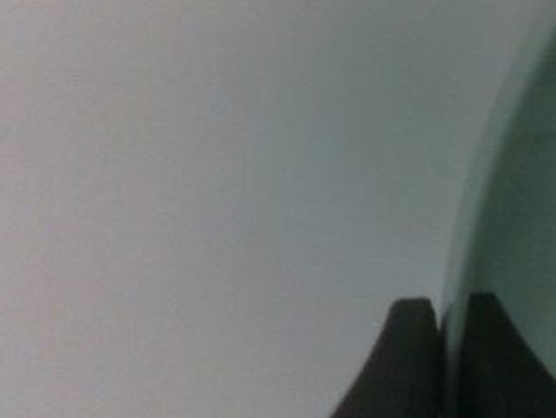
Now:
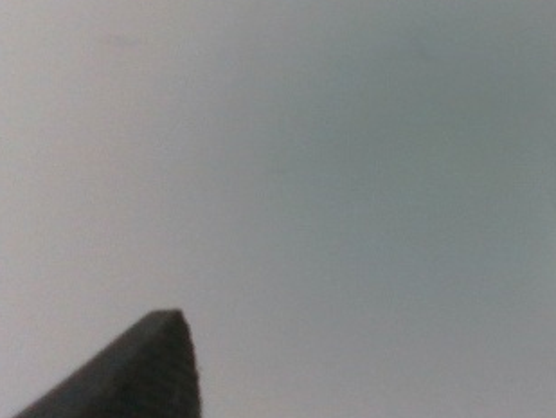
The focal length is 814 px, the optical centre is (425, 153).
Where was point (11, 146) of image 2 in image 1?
out of view
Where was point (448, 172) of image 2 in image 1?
[307, 111]
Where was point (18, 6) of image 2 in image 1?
out of view
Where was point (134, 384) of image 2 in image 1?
on the gripper
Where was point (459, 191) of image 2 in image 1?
[324, 139]
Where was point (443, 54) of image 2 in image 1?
out of view
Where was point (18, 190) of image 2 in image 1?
out of view
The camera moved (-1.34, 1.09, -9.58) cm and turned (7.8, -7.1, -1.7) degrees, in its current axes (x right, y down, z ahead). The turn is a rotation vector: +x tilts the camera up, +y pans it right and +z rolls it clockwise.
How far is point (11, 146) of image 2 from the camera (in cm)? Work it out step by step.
Same point in image 1: out of view, so can't triangulate
Depth ≈ 29.4 cm
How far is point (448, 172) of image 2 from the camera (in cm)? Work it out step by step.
Same point in image 1: (307, 111)
Lens distortion: small
With the camera's turn undone = (307, 111) rotated by (-7.8, 7.1, 1.7) degrees = (408, 220)
Shift in y = 220 - 172 = 48 px
Pixels from centre = 220 - 153 = 67 px
Depth = (focal length · move down - pixels from centre · move ahead) / shift = (814 · 1.09 - 67 · (-9.58)) / 48 = (887.26 - (-641.86)) / 48 = 1529.12 / 48 = 31.9 cm
